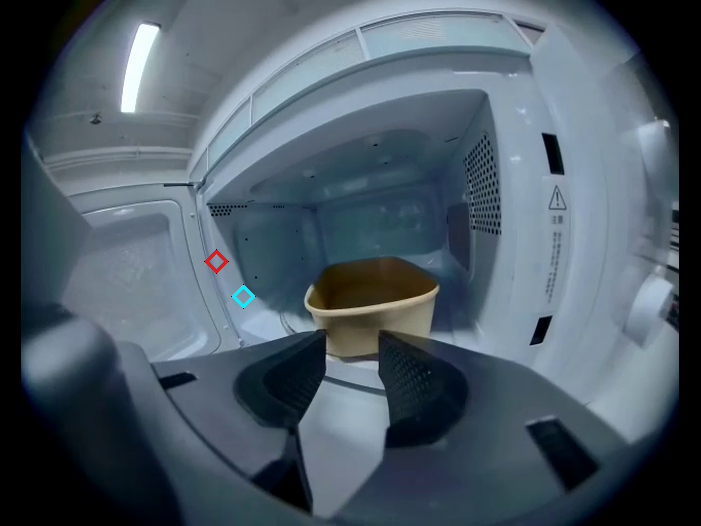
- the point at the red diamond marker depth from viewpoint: 183 millimetres
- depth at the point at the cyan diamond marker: 225 millimetres
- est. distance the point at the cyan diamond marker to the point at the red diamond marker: 74 millimetres
